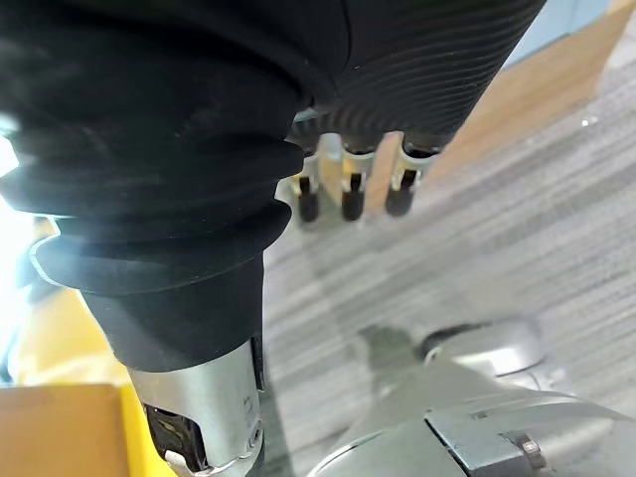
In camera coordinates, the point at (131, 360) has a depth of 6.7cm.
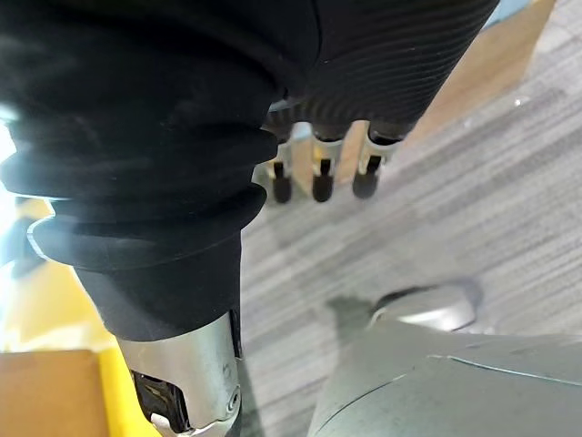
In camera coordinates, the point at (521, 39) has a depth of 45.4cm.
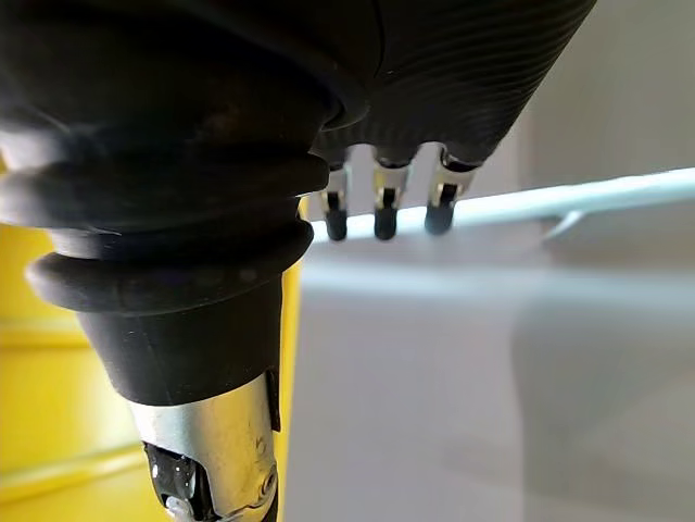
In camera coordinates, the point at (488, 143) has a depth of 8.8cm.
